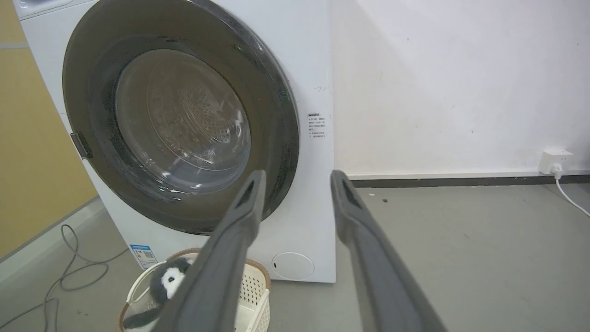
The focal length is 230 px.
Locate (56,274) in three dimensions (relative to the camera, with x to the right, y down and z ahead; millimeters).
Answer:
(-867, 400, 768)

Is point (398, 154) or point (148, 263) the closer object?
point (148, 263)

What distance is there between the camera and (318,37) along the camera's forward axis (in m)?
0.353

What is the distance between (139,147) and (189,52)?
28.3 cm

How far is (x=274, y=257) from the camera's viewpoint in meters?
0.595

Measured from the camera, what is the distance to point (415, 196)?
0.961 metres

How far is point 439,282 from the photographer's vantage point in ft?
2.004

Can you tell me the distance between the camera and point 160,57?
0.411m

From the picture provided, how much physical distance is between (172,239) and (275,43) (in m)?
0.570

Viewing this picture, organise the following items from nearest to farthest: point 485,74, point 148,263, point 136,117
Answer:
point 136,117
point 148,263
point 485,74

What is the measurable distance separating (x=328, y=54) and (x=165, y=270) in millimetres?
587

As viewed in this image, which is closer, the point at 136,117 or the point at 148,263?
the point at 136,117

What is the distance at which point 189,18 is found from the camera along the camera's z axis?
327 millimetres

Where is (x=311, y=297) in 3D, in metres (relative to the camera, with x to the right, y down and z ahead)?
(0.047, 0.367, 0.617)

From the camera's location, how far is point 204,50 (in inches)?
14.08

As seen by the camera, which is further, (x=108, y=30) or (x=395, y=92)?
(x=395, y=92)

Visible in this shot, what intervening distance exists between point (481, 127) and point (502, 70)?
0.214m

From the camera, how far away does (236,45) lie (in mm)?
334

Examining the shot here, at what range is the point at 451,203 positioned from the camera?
35.15 inches

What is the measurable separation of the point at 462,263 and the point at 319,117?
2.091 feet

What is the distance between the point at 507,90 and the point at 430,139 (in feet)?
1.000

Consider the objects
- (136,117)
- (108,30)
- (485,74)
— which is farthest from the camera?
(485,74)

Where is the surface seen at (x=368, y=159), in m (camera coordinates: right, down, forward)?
(0.327, -0.024, 0.987)
